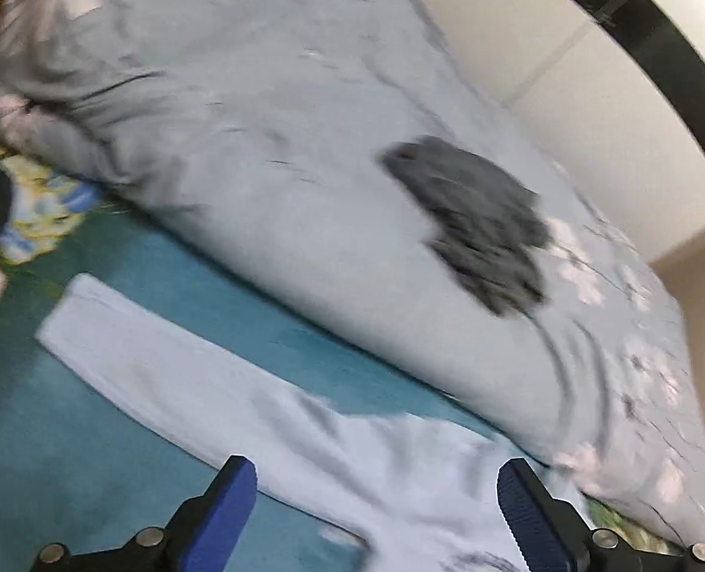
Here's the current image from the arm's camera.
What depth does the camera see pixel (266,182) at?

roughly 0.383m

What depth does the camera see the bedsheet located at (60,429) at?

roughly 0.226m

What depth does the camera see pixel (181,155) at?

roughly 0.338m

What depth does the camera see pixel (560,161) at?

roughly 1.278m

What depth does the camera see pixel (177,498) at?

roughly 0.242m

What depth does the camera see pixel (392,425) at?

roughly 0.361m

